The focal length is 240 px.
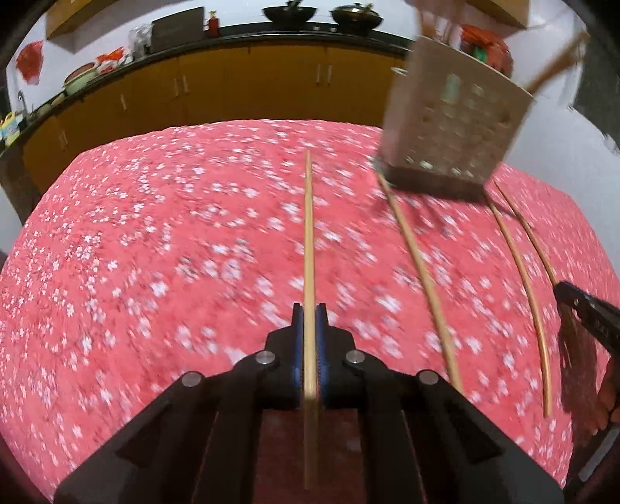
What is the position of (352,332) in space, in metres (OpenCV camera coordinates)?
(0.024, 0.044, 0.127)

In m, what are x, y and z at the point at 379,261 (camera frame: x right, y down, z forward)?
(0.049, 0.005, 0.159)

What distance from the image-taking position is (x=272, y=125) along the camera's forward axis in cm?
27.9

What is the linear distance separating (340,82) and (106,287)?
133.2 centimetres

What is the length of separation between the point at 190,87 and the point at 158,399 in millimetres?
1414

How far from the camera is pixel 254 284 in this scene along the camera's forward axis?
142mm

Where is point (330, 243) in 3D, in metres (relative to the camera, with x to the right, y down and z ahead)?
(0.015, -0.007, 0.165)

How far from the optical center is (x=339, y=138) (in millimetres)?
266

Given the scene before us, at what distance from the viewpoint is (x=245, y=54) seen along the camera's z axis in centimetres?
84.6

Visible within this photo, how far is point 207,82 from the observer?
0.935 m

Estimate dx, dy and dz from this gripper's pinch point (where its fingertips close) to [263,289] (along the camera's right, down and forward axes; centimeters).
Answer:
(-2.7, -1.3, 1.0)

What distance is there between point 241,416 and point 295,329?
49 mm

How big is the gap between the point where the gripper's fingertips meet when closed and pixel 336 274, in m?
0.034

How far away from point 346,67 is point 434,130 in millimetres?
1176

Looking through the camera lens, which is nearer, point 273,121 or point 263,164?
point 263,164

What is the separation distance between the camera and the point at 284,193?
0.196 meters

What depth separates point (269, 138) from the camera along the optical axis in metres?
0.256

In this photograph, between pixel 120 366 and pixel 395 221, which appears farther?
pixel 395 221

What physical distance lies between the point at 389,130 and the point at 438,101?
0.198ft

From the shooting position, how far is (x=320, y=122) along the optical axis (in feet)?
0.959

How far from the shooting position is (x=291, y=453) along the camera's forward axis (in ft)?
0.277

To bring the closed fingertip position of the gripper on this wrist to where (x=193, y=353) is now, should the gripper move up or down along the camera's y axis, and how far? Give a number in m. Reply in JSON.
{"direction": "down", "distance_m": 0.020}

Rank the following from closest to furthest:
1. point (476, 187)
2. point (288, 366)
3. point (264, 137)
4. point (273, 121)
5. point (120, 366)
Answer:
point (288, 366) < point (120, 366) < point (476, 187) < point (264, 137) < point (273, 121)

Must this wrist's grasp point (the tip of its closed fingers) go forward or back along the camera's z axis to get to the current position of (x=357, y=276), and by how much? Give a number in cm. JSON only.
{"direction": "forward", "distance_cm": 2.0}

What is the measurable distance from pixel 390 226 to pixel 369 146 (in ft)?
0.444

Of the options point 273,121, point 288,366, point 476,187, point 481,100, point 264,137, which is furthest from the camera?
point 273,121
